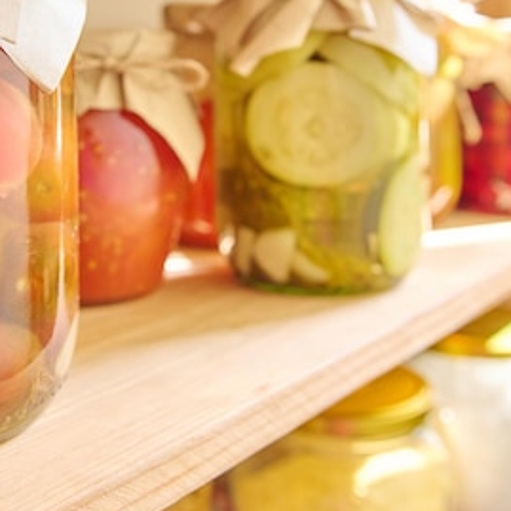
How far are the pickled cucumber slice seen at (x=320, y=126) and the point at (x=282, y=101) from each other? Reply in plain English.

The distance is about 2.1 cm.

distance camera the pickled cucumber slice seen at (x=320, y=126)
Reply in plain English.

The depth is 66.8 cm.

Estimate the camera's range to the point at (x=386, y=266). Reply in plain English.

Somewhere near 67.3 cm.

